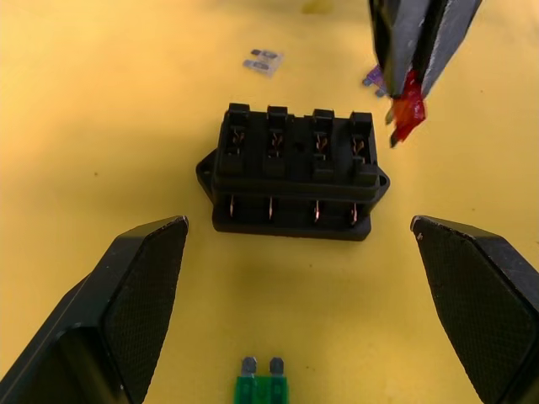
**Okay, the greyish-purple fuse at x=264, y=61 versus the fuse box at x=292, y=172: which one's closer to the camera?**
The nearer one is the fuse box.

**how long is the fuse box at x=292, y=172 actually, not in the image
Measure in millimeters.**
I'd put the fuse box at x=292, y=172 at 84 millimeters.

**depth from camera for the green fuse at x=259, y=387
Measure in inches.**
It's about 4.1 inches away.

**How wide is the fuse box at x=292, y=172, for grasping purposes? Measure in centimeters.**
About 5.0 centimeters, judging by the image.

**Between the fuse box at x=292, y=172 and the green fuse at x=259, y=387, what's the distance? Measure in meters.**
roughly 0.075 meters

